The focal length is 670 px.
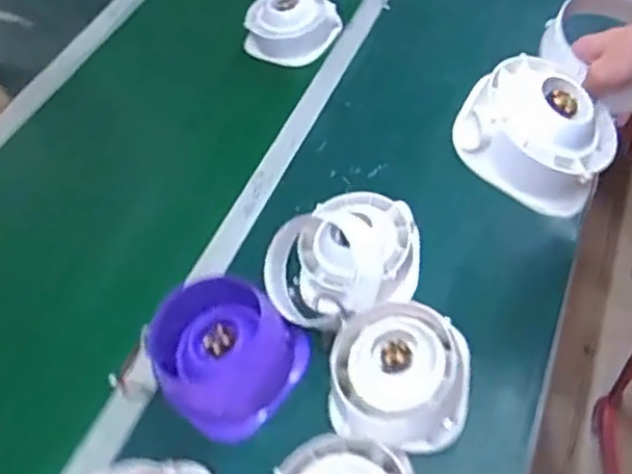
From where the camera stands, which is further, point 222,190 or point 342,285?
point 222,190

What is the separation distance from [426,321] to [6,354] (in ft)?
2.56

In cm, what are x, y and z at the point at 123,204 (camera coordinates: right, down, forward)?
(-32.4, -6.4, 124.8)

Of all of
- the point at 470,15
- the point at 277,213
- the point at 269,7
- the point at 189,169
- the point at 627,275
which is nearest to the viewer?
the point at 277,213

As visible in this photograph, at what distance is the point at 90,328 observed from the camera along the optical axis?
1.26 meters

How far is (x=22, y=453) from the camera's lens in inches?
47.51

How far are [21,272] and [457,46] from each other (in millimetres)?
813

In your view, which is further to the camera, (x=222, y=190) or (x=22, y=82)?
(x=222, y=190)

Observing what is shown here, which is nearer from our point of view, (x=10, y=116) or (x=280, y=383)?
(x=280, y=383)

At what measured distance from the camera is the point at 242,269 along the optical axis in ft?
2.99

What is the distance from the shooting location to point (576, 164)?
0.53 metres

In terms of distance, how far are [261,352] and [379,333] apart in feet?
0.40

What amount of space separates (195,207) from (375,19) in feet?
1.58

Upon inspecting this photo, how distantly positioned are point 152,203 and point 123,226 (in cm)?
6.0

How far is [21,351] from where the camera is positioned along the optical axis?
121.8 centimetres

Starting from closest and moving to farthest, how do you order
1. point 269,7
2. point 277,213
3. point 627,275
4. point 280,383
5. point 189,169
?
point 280,383 → point 277,213 → point 269,7 → point 189,169 → point 627,275

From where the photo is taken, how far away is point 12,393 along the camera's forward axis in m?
1.21

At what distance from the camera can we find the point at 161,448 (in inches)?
28.60

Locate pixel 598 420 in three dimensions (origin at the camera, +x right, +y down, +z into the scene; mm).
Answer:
(538, 348, 1270)

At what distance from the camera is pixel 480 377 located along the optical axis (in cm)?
103.8

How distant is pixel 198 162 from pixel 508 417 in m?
0.69

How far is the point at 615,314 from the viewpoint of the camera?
143.9cm

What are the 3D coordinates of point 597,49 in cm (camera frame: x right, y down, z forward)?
(25.2, -16.7, 55.5)
